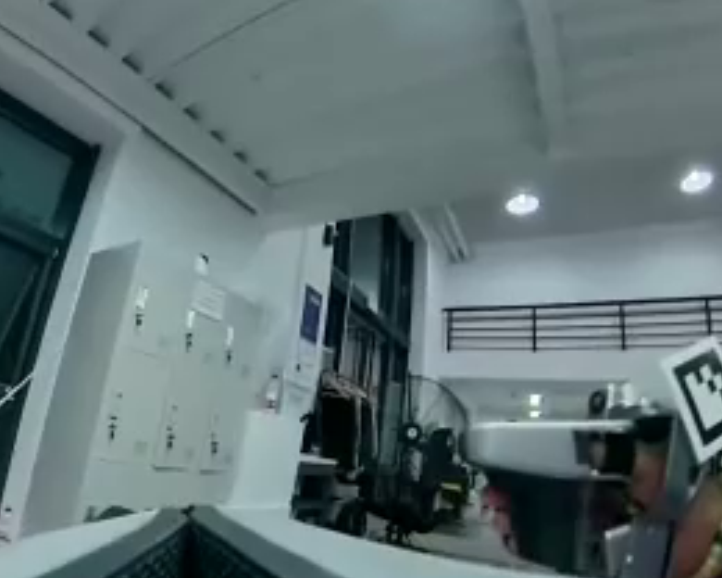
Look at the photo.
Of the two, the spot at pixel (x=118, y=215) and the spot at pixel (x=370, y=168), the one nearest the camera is the spot at pixel (x=118, y=215).
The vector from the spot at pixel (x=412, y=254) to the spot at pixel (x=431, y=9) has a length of six hundred twenty-four centimetres.
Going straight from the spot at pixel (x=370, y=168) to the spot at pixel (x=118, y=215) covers one hundred sixty-five centimetres.
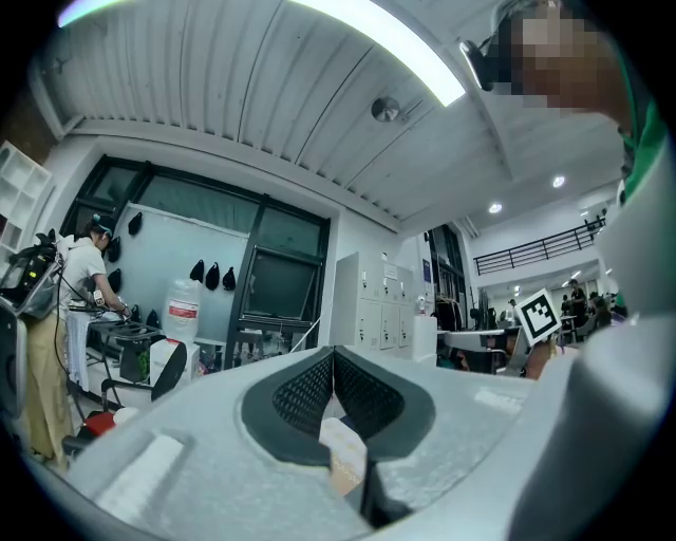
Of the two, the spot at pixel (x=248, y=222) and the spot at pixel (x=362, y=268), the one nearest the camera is the spot at pixel (x=362, y=268).
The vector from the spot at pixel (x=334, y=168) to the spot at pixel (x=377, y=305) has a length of one hundred seventy centimetres.
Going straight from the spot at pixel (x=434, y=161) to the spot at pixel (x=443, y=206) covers eighty-two centimetres.
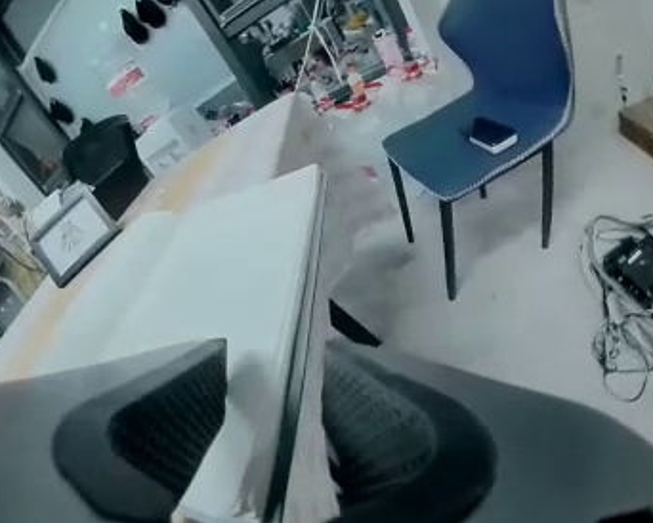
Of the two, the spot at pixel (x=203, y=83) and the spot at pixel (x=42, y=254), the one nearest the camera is the spot at pixel (x=42, y=254).
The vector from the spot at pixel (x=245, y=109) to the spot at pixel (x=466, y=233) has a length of one hundred sixty-six centimetres.
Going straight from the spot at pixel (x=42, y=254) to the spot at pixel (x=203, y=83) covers one hundred sixty-seven centimetres.
